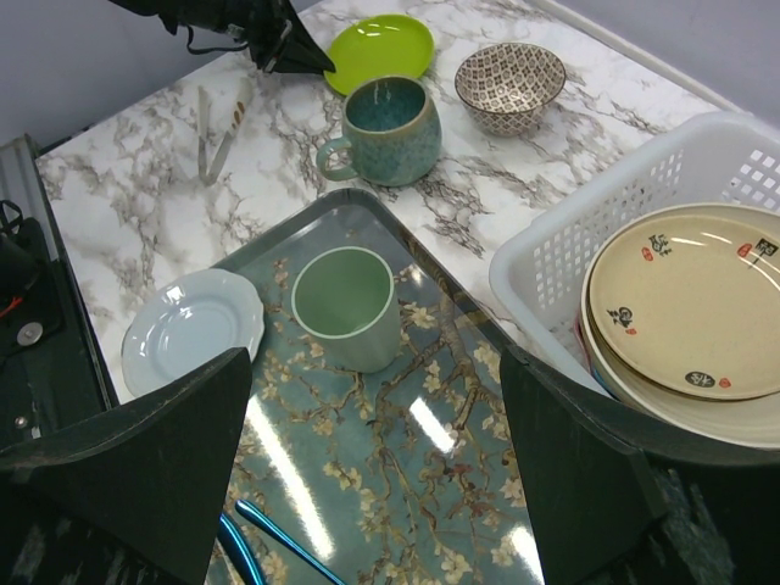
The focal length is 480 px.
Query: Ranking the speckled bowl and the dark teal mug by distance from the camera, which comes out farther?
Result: the speckled bowl
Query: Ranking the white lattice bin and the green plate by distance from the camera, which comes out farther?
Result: the green plate
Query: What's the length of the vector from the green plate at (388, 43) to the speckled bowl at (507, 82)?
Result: approx. 207mm
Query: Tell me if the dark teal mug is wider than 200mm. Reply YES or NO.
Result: NO
